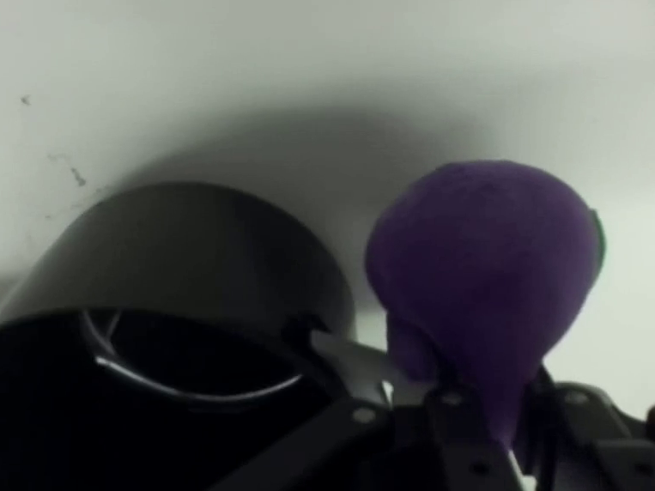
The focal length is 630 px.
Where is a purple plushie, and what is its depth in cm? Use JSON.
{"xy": [484, 243], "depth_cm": 15.1}
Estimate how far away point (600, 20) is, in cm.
19.2
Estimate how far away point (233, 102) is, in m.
0.20
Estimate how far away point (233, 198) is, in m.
0.21
